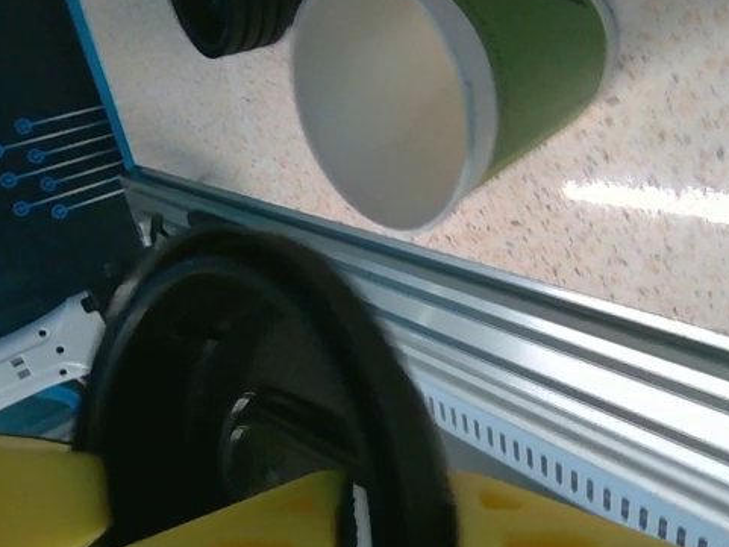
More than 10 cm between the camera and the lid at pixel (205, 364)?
Yes
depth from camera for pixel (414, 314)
42.0 cm
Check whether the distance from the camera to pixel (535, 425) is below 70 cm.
Yes
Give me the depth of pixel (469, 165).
17.7 cm
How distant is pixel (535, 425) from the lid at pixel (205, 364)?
28.8 cm
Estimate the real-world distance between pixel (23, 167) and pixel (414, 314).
57.1 cm
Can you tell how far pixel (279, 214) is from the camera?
51.5 cm
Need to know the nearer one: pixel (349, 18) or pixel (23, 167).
Pixel (349, 18)
